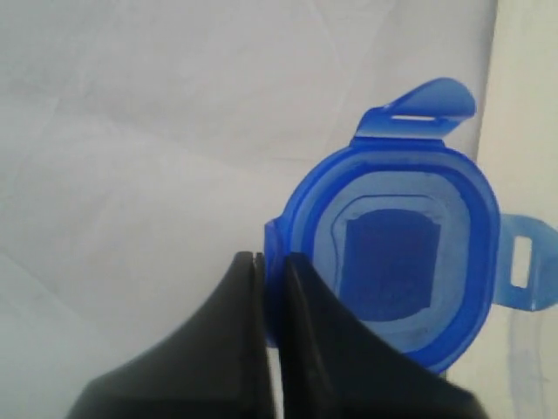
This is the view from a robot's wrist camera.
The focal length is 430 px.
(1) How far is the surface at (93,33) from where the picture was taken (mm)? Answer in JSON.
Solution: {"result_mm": 437}
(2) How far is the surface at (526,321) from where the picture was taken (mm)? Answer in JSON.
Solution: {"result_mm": 372}
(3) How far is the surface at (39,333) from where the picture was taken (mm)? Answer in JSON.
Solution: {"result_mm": 390}
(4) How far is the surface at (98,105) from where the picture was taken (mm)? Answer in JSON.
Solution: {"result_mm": 429}
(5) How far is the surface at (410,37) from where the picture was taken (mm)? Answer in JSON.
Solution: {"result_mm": 511}
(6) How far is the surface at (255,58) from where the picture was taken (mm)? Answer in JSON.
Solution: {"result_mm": 468}
